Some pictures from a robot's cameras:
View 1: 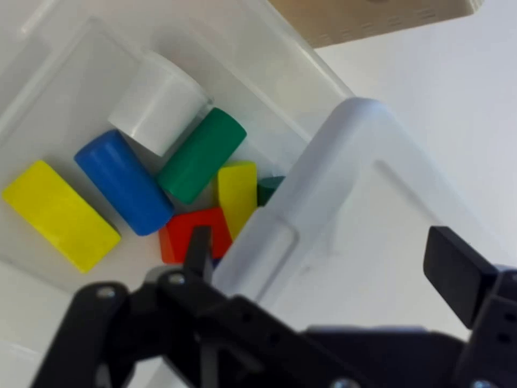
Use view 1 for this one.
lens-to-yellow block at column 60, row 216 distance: 220 mm
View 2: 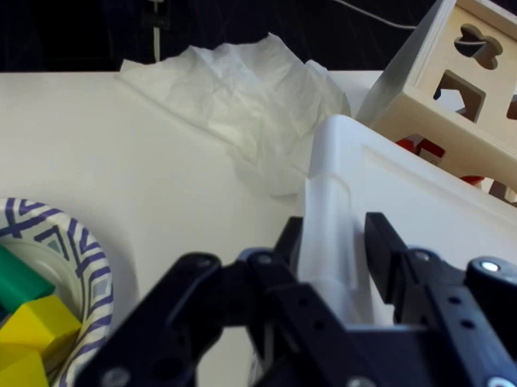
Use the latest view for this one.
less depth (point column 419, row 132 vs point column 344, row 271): point column 344, row 271
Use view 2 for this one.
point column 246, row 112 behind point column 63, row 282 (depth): 85 mm
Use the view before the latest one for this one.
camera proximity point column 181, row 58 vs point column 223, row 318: point column 223, row 318
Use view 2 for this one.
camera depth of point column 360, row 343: 91 mm
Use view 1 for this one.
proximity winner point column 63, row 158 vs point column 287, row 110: point column 63, row 158
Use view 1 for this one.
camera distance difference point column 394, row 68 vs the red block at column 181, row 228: 93 mm
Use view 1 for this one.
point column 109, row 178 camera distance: 220 mm
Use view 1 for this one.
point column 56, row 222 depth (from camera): 219 mm
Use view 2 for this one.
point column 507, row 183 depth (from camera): 273 mm
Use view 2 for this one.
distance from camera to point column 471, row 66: 297 mm
